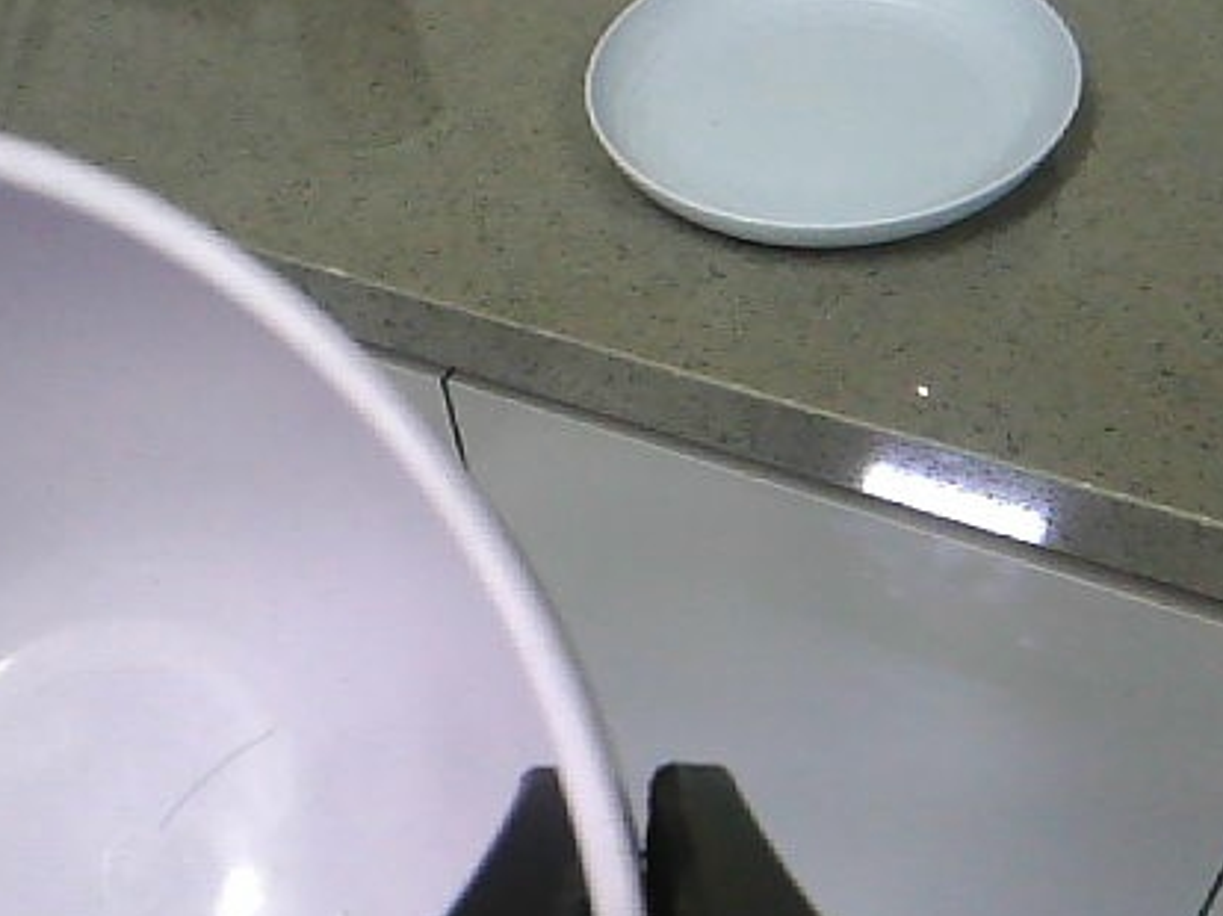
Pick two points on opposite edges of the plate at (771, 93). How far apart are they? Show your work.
Actual span ≈ 21.9 cm
Endpoints: (586, 93), (1079, 93)
Apparent span = 1079 − 586 = 493 px
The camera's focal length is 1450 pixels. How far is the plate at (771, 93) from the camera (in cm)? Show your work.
Depth = focal length × actual span / apparent span = 1450 × 21.9 / 493 = 64.4 cm
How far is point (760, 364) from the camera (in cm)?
58.8
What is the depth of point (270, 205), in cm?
68.3
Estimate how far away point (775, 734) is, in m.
0.782
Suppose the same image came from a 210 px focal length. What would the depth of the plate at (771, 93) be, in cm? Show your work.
Depth = focal length × actual span / apparent span = 210 × 21.9 / 493 = 9.3 cm
